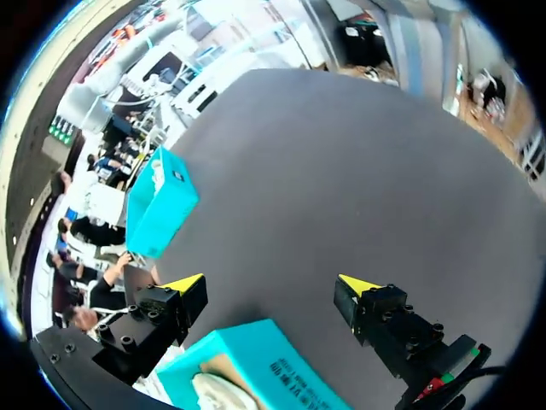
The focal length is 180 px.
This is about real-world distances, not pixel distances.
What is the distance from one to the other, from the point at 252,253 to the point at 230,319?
16.2cm

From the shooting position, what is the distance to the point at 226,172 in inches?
20.75

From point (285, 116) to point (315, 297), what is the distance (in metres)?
0.484

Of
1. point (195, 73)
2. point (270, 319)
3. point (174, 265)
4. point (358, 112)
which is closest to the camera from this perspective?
point (270, 319)

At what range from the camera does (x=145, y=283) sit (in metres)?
0.784

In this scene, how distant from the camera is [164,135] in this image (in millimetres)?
2116

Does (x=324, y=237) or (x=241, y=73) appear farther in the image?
(x=241, y=73)

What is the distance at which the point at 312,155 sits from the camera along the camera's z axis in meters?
0.391

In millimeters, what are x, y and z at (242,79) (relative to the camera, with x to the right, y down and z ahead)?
(-166, -753, 841)

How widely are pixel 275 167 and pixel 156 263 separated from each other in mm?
564

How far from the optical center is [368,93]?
37.3 centimetres

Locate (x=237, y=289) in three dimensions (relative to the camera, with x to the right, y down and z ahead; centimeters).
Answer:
(-7.3, 17.5, 36.0)

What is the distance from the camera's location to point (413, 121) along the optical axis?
0.283 metres

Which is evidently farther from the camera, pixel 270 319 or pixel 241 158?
pixel 241 158

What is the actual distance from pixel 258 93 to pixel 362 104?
45.3 centimetres

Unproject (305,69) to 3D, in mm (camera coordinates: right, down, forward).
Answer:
(141, -569, 566)

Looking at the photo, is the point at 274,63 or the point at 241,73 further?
the point at 274,63

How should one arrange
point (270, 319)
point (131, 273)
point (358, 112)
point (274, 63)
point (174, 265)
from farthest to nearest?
point (274, 63) > point (131, 273) > point (174, 265) > point (358, 112) > point (270, 319)

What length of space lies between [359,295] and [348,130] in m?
0.393

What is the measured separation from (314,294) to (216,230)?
296 millimetres

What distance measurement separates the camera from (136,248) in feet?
1.592

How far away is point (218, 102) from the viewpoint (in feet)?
2.752

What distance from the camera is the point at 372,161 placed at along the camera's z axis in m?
0.312
